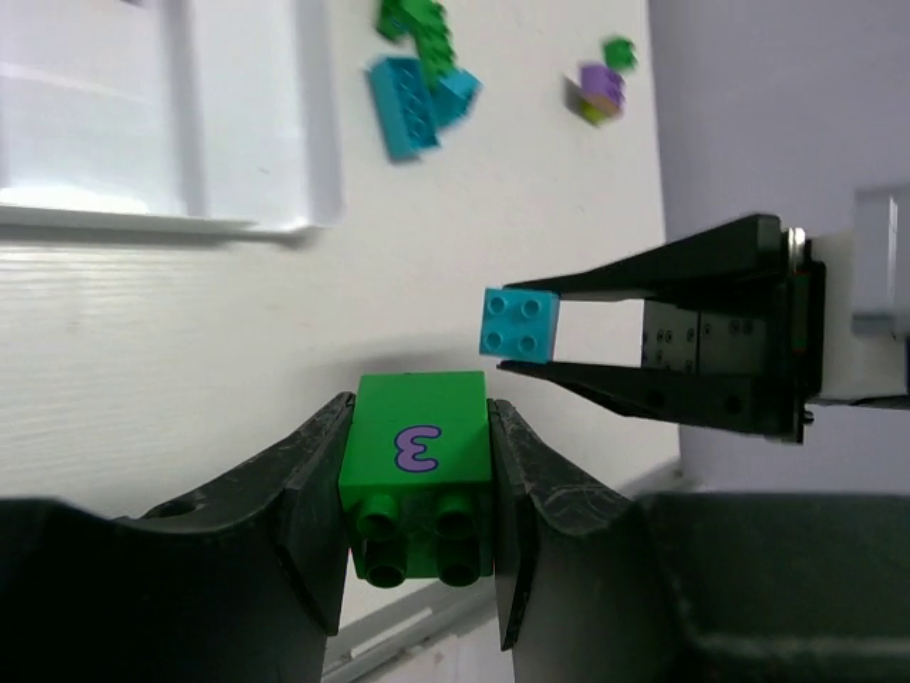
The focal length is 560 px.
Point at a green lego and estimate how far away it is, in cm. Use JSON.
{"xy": [415, 480], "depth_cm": 11.3}
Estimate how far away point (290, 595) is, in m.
0.081
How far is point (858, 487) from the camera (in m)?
0.635
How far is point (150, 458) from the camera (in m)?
0.284
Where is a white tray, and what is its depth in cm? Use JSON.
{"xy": [157, 114], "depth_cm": 28.7}
